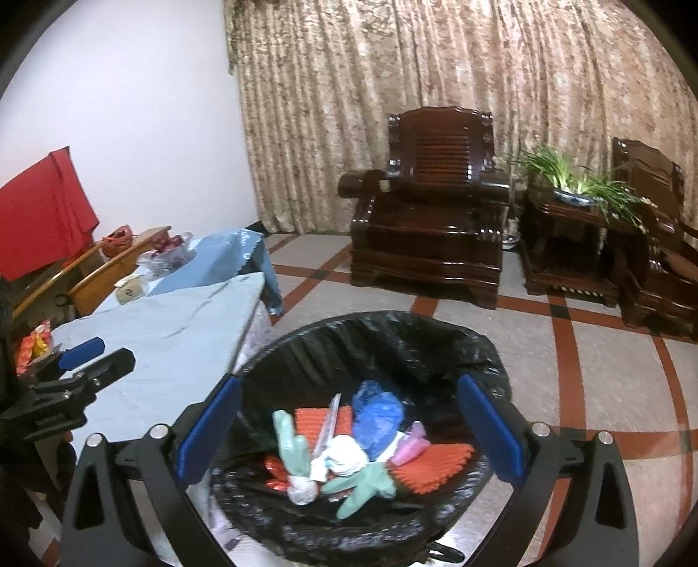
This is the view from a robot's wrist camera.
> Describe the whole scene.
A robot gripper with blue pads reaches toward a round container lined with a black bag, which holds a jumble of colorful items. Behind it are dark wooden chairs and a small stand on a tiled floor, in front of a patterned curtain. To the left, a covered table stands near a white wall, with some odds and ends and a red cloth beyond it.
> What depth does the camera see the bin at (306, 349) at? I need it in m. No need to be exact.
0.4 metres.
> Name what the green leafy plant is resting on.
A dark wooden side table.
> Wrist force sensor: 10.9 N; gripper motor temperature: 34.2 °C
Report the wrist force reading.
10.9 N
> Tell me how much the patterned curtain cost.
Can't tell from the photo.
